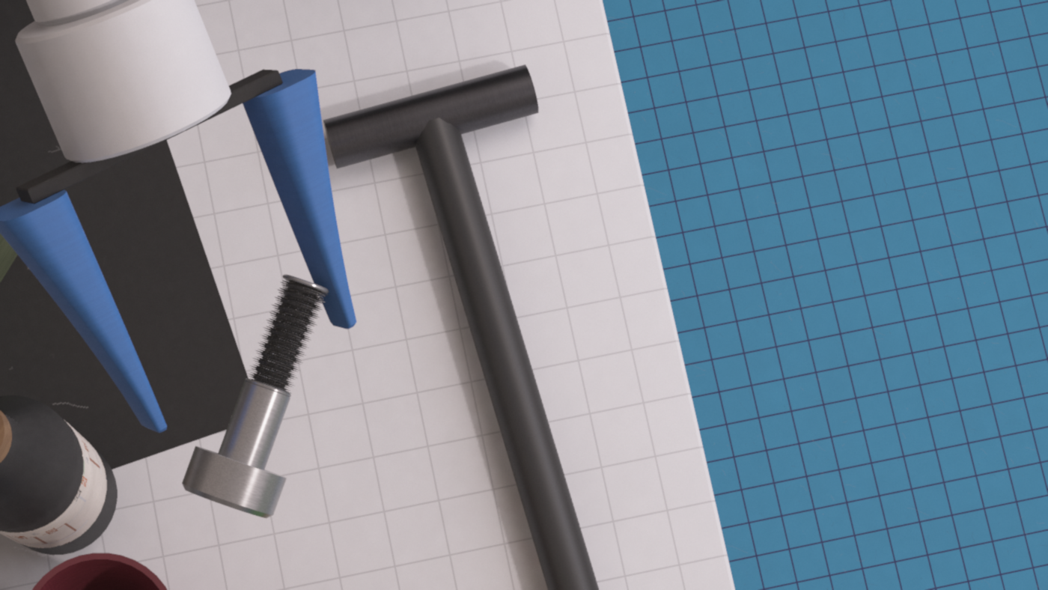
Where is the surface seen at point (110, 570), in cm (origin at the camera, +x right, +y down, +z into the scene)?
(-19.6, 13.1, 107.2)

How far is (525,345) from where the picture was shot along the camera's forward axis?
117.7 centimetres

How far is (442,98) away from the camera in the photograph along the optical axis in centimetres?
117.6

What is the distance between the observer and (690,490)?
1.166 metres

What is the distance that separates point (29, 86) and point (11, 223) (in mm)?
394

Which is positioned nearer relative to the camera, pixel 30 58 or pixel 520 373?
pixel 30 58

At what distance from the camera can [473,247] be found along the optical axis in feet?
3.808

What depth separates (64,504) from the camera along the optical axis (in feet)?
3.364

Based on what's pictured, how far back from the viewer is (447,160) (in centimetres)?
116.9

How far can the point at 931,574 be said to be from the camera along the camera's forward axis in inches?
79.65

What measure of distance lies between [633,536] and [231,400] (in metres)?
0.218

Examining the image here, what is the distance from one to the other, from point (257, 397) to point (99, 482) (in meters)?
0.238

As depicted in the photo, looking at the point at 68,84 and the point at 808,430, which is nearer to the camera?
the point at 68,84

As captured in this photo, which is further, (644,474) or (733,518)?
(733,518)

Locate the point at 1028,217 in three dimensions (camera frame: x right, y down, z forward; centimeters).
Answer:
(46.7, -7.2, 209.4)

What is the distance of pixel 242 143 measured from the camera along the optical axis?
1193mm

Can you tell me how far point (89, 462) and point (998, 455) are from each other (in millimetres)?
1175
